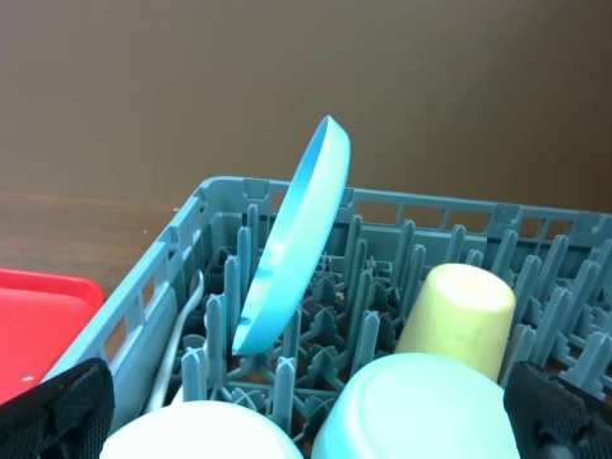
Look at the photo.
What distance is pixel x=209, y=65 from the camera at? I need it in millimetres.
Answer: about 541 mm
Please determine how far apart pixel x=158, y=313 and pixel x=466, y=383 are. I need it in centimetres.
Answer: about 21.9 cm
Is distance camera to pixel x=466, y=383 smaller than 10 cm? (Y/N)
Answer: N
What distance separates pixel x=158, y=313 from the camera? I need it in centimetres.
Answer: about 31.3 cm
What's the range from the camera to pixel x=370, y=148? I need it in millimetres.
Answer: about 576 mm
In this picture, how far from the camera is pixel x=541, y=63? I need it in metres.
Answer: about 0.516 m
